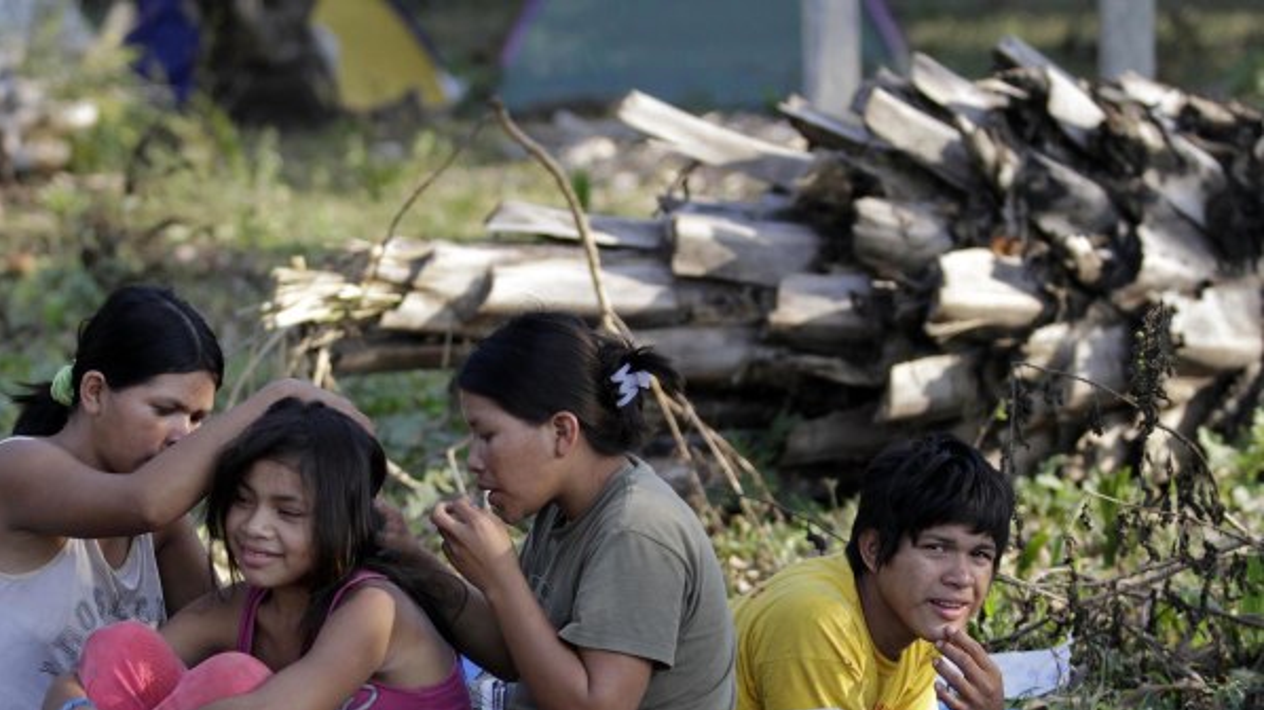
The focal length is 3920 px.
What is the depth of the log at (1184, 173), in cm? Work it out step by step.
Edges: (1159, 152), (1226, 185)
Actual size ≈ 22.6 cm
Apparent size = √((1226 − 1159)² + (185 − 152)²) = 75 px
Distance from the camera = focal length × actual size ÷ apparent size = 3920 × 22.6 ÷ 75 = 1181.2 cm
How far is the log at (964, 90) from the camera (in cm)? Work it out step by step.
Edges: (911, 57), (1006, 106)
Actual size ≈ 32.6 cm
Apparent size = √((1006 − 911)² + (106 − 57)²) = 107 px
Distance from the camera = focal length × actual size ÷ apparent size = 3920 × 32.6 ÷ 107 = 1194.3 cm
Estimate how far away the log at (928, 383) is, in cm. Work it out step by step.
Edges: (883, 394), (978, 383)
Actual size ≈ 27.9 cm
Apparent size = √((978 − 883)² + (394 − 383)²) = 96 px
Distance from the camera = focal length × actual size ÷ apparent size = 3920 × 27.9 ÷ 96 = 1139.2 cm
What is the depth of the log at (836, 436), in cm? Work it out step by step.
Edges: (782, 455), (904, 432)
Actual size ≈ 37.9 cm
Apparent size = √((904 − 782)² + (455 − 432)²) = 124 px
Distance from the camera = focal length × actual size ÷ apparent size = 3920 × 37.9 ÷ 124 = 1198.1 cm
